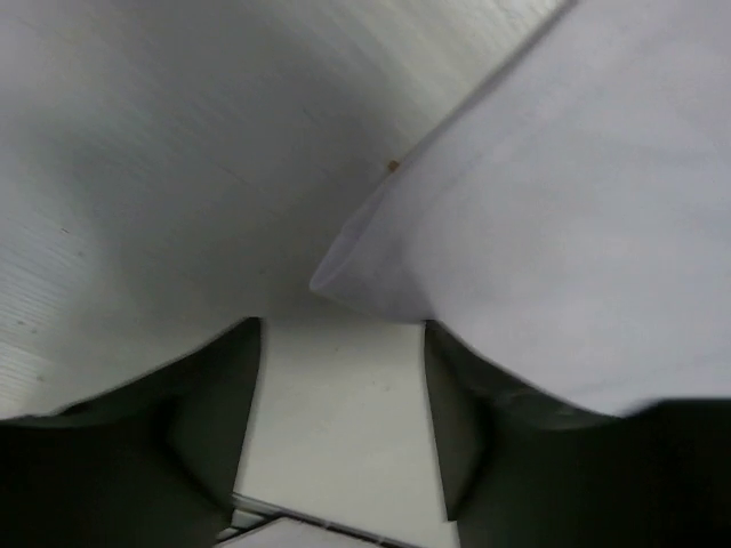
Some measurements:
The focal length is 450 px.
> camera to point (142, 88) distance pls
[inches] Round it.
4
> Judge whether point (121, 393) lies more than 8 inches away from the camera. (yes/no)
No.
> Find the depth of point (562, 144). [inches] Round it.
5
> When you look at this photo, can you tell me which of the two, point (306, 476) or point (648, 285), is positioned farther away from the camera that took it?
point (306, 476)
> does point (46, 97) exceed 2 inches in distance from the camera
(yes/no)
Yes.
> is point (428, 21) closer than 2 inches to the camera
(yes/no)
No.
